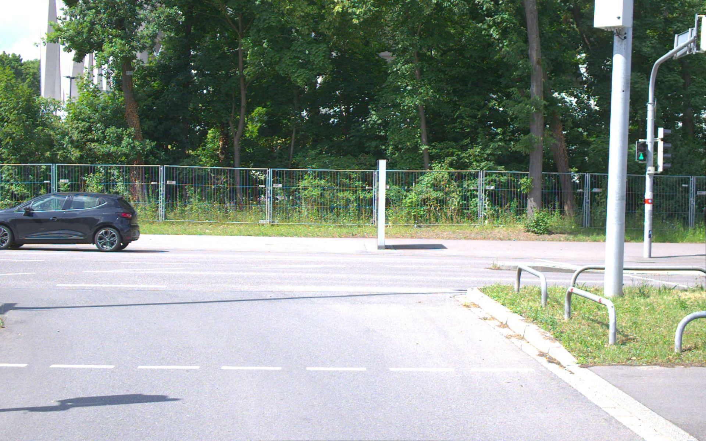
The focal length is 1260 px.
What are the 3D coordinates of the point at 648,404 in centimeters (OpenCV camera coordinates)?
(212, 134, 899)

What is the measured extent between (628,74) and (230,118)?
46.6ft

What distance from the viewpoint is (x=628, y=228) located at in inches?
1625

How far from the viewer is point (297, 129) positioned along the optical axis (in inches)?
1994

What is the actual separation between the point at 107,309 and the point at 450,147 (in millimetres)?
29558

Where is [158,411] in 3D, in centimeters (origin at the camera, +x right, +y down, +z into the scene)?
(-130, 131, 849)

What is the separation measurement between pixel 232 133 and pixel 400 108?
8.66m

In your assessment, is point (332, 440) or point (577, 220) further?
point (577, 220)

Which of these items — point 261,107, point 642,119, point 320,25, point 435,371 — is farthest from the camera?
point 261,107

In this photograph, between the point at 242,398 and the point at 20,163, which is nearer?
the point at 242,398

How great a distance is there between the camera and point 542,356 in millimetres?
11405

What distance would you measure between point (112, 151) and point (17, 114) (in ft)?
11.5

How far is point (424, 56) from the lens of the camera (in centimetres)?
4342

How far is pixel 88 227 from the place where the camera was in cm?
3039

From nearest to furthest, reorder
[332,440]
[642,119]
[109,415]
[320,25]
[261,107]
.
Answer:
[332,440]
[109,415]
[320,25]
[642,119]
[261,107]

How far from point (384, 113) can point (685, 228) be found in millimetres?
11477

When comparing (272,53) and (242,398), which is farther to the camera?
(272,53)

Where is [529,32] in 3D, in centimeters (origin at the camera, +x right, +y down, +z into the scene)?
(594, -607, 4182)

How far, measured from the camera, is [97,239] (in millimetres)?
30352

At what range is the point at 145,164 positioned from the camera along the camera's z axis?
43520 mm

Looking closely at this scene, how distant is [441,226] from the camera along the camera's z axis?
134 ft

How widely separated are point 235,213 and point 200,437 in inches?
1356

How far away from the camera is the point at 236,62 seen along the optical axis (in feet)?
147
